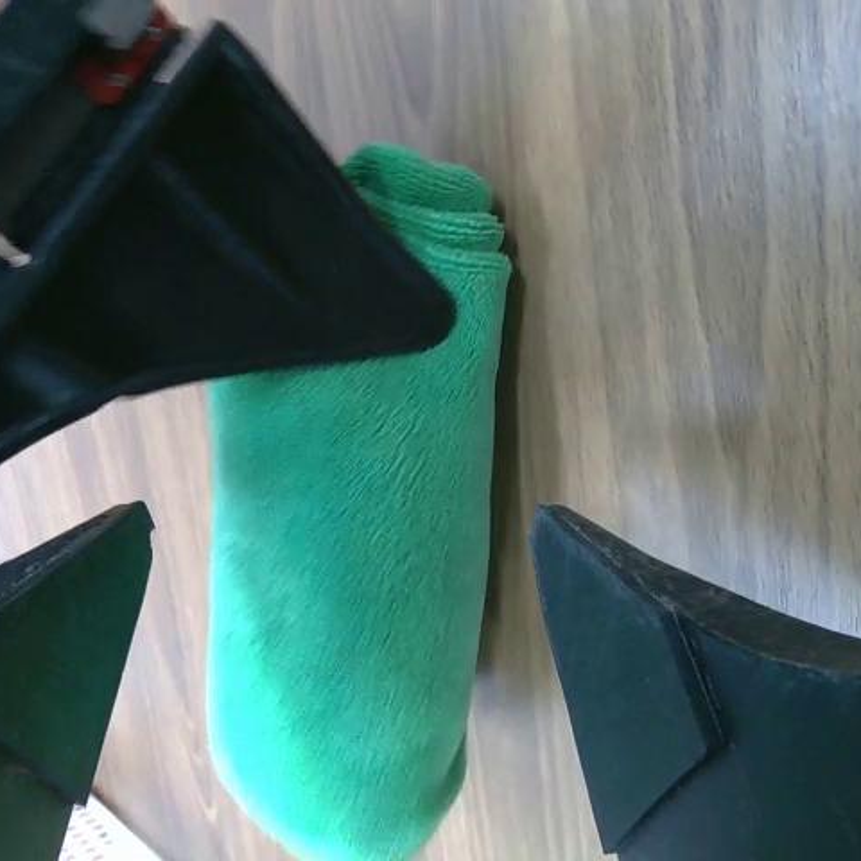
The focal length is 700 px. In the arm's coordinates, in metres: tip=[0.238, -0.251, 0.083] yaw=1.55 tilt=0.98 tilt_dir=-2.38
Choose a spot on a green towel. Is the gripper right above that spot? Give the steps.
Green towel: pixel (352, 547)
Going straight down, the gripper lands at: (387, 500)
Error right in the image ≈ -0.004 m
Error up in the image ≈ -0.011 m
Image right, in the arm's axes = (cos(yaw), sin(yaw)) = (cos(1.55), sin(1.55)) = (0.021, 1.000)
Image up, in the arm's axes = (-sin(yaw), cos(yaw)) = (-1.000, 0.021)
Move = error right × image right + error up × image up = -0.004 × (0.021, 1.000) + (-0.011) × (-1.000, 0.021) = (0.011, -0.004) m
Goal = tip + move = (0.238, -0.251) + (0.011, -0.004) = (0.249, -0.255) m
Distance to move = √(0.011² + (-0.004)²) = 0.012 m
Lined up (within 0.02 m)? 0.012 < 0.02, so yes
